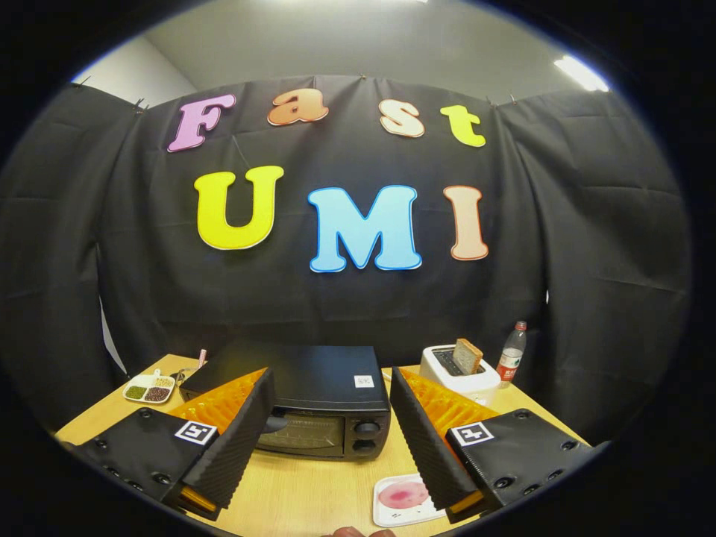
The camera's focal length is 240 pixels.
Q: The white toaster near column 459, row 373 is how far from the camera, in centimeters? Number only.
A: 38.5
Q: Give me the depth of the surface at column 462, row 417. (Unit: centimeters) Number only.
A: 7.7
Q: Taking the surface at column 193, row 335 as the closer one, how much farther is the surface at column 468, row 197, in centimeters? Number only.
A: 13.1
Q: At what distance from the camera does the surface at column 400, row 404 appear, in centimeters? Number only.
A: 11.3
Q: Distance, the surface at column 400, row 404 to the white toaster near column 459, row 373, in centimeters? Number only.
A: 35.0
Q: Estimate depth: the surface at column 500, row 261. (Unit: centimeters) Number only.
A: 74.4
